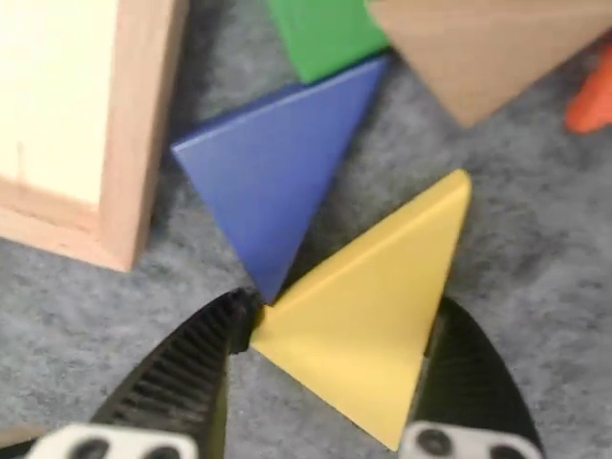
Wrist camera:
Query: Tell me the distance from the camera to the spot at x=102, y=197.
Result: 99 mm
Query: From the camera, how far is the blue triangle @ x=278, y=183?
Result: 98 mm
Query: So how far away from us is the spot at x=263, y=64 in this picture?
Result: 87 mm
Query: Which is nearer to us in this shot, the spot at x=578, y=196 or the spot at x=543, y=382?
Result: The spot at x=578, y=196
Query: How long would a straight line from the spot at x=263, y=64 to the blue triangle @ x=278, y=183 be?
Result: 25 mm
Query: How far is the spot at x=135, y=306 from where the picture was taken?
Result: 128 mm
